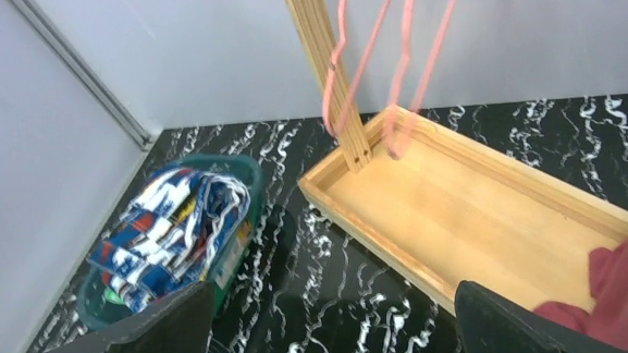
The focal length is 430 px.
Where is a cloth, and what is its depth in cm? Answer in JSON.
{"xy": [173, 230], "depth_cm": 69.8}
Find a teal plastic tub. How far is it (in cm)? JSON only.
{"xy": [98, 312], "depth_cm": 69.0}
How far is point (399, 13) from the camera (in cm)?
68.8
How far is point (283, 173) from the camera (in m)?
0.85
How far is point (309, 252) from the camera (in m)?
0.72
